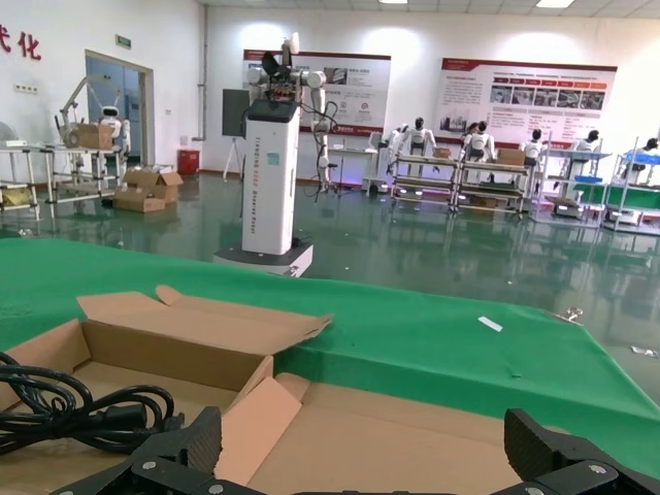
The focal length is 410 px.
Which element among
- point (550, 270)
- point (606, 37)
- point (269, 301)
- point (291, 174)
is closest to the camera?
point (269, 301)

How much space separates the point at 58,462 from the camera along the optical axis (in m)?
0.342

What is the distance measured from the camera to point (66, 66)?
4.929 metres

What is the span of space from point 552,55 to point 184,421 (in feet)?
22.947

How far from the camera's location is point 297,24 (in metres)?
6.289

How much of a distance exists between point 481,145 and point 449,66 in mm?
1368

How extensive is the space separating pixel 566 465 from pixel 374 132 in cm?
661.4

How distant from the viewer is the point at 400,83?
622.3cm

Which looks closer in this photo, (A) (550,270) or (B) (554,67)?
(A) (550,270)

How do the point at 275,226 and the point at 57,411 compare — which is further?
the point at 275,226

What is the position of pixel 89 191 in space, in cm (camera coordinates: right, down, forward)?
(-300.8, -72.8, 495.9)

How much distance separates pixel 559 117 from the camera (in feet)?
19.444

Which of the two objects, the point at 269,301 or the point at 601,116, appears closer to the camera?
the point at 269,301

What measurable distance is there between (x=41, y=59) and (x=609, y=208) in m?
7.349

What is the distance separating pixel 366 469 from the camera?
1.170ft

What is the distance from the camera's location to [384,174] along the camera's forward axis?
250.69 inches

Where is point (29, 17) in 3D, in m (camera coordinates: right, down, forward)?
(-3.368, -2.593, 4.451)

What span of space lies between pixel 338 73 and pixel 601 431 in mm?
6573

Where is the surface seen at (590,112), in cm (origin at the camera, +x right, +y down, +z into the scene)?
(377.4, -200.5, 584.2)

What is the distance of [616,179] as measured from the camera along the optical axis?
5.397 m

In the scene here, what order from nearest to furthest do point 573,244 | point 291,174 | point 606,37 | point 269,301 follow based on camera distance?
point 269,301
point 291,174
point 573,244
point 606,37

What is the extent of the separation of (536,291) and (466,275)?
54.2 cm

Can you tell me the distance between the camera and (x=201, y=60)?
22.456 feet
